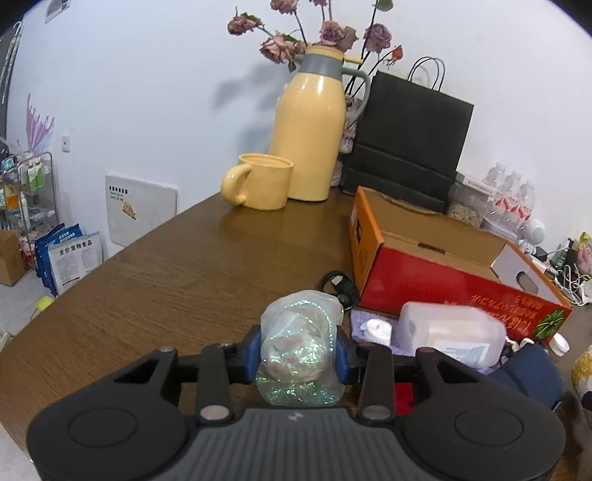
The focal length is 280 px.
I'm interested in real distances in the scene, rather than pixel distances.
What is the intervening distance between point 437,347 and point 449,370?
0.367 feet

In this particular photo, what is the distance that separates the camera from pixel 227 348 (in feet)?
0.344

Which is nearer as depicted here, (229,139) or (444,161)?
(444,161)

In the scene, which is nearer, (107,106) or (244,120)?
(244,120)

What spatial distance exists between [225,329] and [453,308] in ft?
0.648

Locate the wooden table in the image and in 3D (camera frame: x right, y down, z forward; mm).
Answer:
[178, 281], at (-114, 14, 249)

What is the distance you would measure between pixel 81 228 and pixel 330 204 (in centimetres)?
135.2

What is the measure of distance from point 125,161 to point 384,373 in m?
1.170

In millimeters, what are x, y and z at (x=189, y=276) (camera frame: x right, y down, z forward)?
(-106, 9, 260)

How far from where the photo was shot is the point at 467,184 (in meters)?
0.515

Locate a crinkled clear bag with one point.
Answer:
(300, 352)

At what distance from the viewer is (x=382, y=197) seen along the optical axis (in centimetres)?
43.0

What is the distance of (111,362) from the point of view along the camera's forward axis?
0.510ft

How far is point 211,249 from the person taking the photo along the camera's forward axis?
0.311 meters

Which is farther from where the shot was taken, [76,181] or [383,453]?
[76,181]

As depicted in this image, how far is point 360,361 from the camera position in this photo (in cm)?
10.2

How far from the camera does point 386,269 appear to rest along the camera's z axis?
24.5cm

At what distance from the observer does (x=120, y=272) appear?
0.238 meters

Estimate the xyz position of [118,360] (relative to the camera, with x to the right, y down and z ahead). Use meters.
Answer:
(-0.128, 0.067, 0.160)
